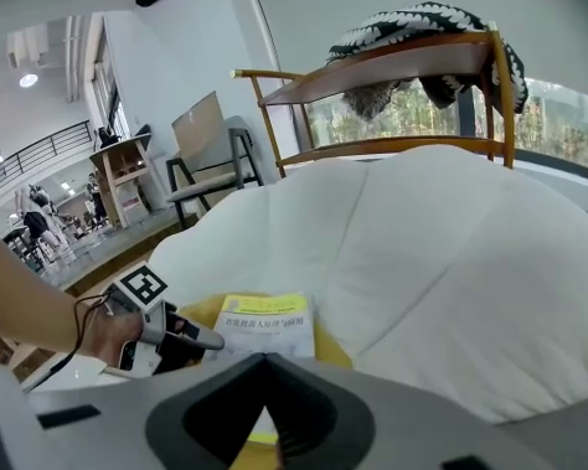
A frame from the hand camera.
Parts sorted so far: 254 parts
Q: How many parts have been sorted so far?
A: So far, 254 parts have been sorted.
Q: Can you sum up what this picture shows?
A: It is a wide-angle indoor view of a big white cushion with a book on something yellow, a hand wearing a device with a square marker, and a wooden rack and a chair behind.
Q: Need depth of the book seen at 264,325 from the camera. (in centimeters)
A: 31.2
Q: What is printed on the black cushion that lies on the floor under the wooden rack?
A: No black cushion there; it's white
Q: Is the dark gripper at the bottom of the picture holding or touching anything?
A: It seems to be at or just above the yellow and white item in front of it, with no clear grip visible.
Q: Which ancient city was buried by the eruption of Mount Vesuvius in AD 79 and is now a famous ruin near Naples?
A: Pompeii
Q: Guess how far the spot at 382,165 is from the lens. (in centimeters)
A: 35.6
